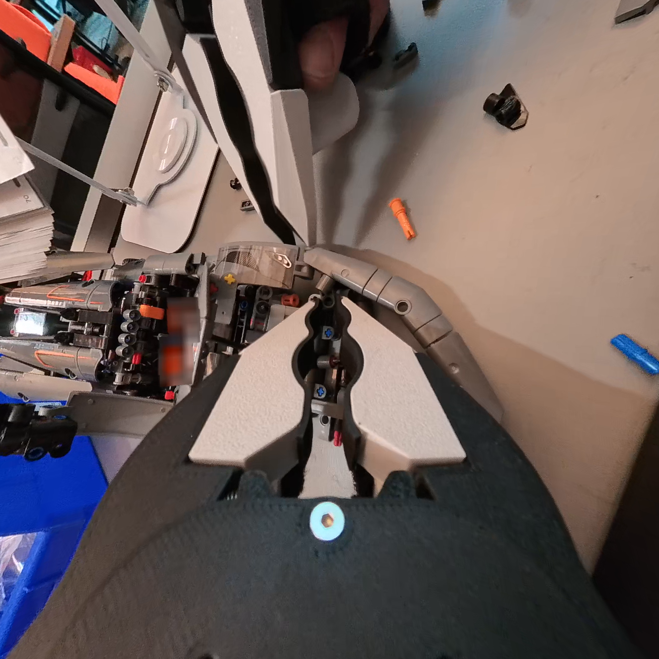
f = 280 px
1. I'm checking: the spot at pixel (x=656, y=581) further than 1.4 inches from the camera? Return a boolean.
True
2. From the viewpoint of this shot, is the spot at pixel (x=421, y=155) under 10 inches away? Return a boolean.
True
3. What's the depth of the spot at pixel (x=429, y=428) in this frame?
About 2.7 inches.
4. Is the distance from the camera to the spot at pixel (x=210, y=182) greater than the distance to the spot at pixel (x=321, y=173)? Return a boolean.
True
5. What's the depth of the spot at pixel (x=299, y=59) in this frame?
About 4.3 inches.
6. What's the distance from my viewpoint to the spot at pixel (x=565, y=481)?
About 4.1 inches.
